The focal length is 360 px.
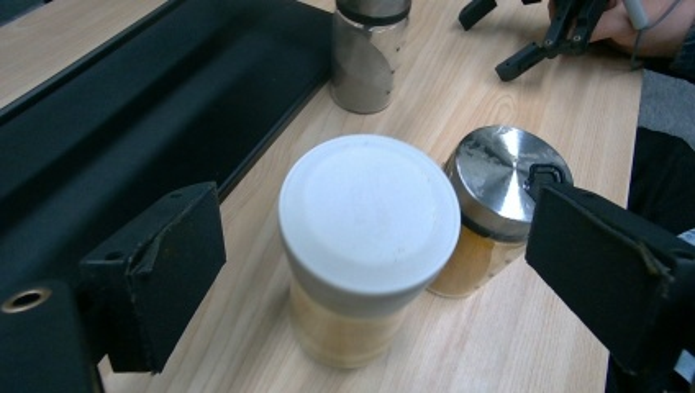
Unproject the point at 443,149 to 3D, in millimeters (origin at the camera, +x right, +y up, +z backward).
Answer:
(86, 43, -322)

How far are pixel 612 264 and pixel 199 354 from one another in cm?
22.4

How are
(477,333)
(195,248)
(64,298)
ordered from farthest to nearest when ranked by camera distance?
(477,333) → (195,248) → (64,298)

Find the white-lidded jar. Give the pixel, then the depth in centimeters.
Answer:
(369, 246), 11.3 centimeters

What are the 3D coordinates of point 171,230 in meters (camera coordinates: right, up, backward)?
(-0.036, -0.007, -0.073)

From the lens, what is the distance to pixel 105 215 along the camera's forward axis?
0.819 ft

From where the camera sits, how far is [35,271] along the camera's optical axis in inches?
8.86

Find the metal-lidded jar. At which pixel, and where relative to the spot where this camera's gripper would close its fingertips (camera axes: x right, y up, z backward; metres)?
(495, 197), offset (0.059, 0.002, -0.055)

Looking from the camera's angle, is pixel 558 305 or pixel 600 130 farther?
pixel 600 130

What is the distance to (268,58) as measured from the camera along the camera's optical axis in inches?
14.12

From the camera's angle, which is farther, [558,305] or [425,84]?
[425,84]

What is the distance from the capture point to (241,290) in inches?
9.55

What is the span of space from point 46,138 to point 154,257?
302 mm

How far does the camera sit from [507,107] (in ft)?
1.167

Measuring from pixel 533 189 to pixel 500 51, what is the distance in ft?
0.967

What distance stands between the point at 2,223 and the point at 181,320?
0.843 feet

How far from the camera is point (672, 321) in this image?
0.064 metres

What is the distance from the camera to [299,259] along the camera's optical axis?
0.110 m

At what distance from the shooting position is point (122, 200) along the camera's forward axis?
10.12 inches
